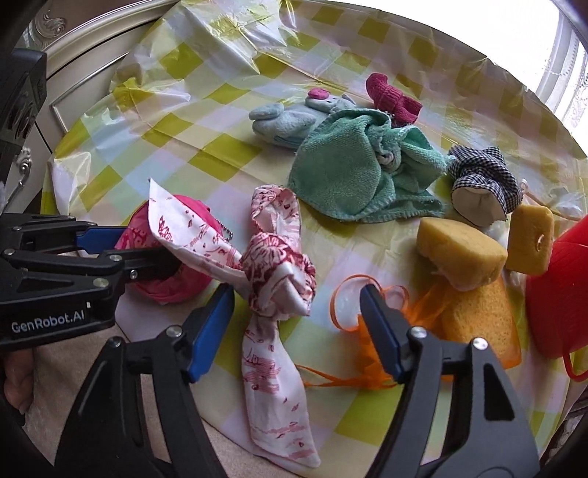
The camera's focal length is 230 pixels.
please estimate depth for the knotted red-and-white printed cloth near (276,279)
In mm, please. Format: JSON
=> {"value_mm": 91}
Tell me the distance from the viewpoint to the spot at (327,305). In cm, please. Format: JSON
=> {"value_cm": 13.6}
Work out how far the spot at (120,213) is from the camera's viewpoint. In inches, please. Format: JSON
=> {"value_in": 6.4}
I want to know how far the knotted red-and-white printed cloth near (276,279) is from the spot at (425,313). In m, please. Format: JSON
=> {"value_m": 0.097}
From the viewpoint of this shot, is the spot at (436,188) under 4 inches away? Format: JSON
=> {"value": false}
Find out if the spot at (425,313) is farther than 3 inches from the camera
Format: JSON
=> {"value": true}
